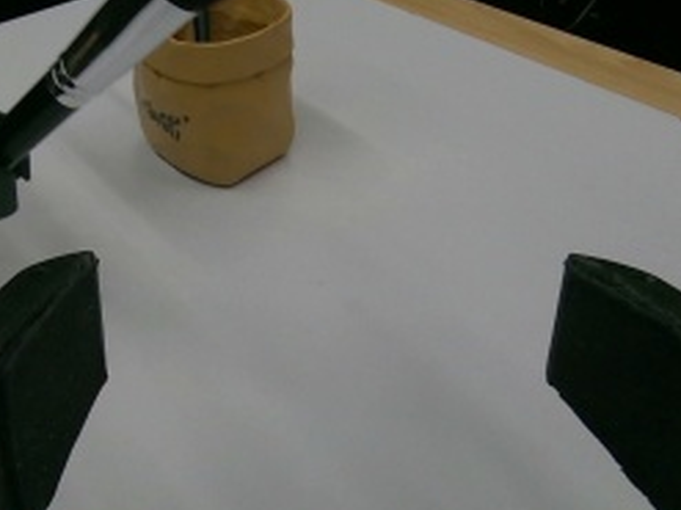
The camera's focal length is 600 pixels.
If you measured from the camera, would the spot at (81, 78) or the spot at (147, 436) be closer?
spot at (81, 78)
Please identify which of the spot at (373, 503) and the spot at (483, 249) is nearest the camera.
spot at (373, 503)
Tell me how far into the scene the spot at (494, 150) sits, measured from the camera. In centimetres, please. Just the number.
33.3
How far back from the lens is the spot at (654, 332) in centimetres? Just the number.
8.1
Let me know the depth of the spot at (106, 67). In centimetres, please. Just the number.
13.1
Could you tell me how far apart the spot at (147, 436) and the spot at (654, 332) really are in centimetres? Just the number.
16.7
